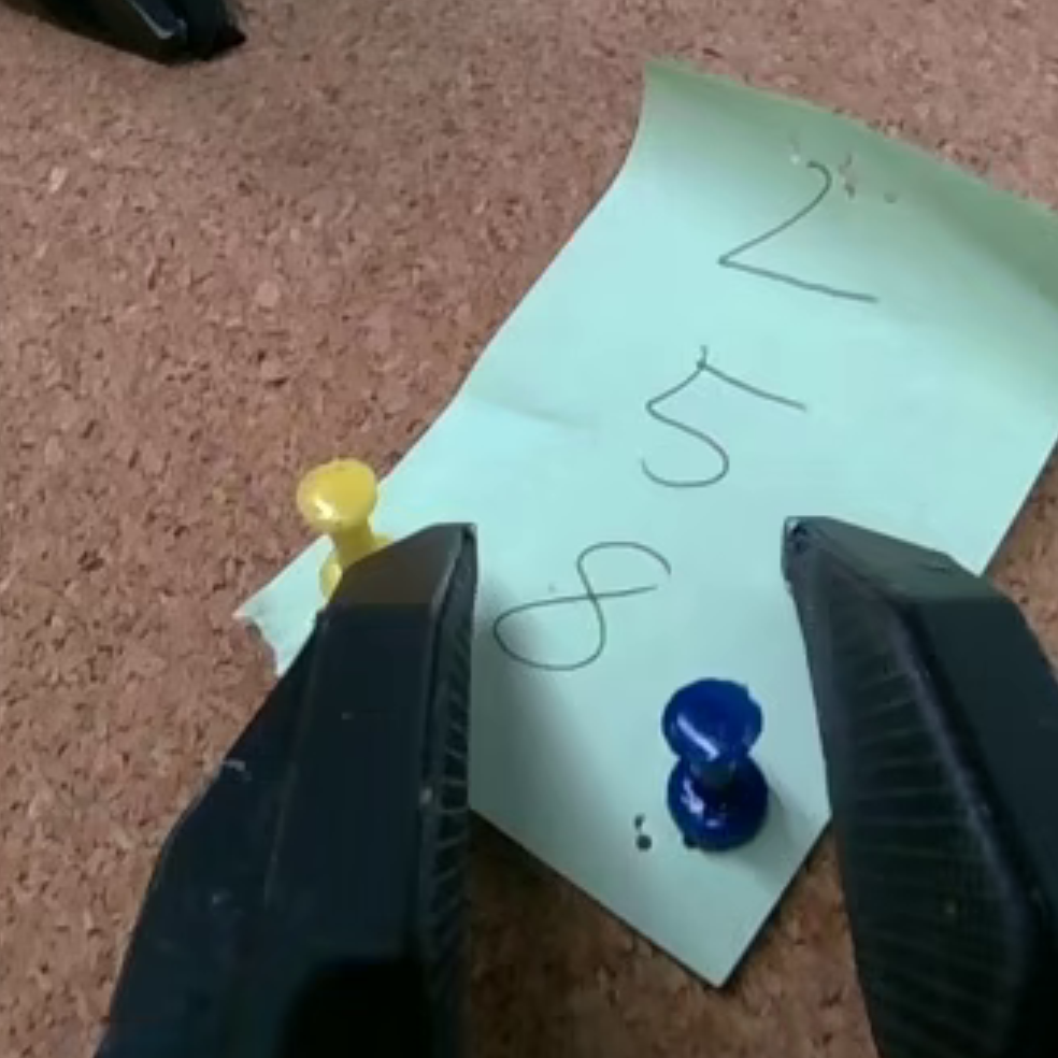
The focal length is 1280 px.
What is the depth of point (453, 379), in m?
0.128
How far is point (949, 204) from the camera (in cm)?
13.2
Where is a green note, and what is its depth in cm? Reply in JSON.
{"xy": [782, 401], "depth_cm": 12.3}
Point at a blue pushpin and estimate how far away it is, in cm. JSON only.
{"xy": [714, 756], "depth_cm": 8.8}
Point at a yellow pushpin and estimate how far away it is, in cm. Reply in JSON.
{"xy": [337, 508], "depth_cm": 10.0}
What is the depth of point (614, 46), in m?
0.163
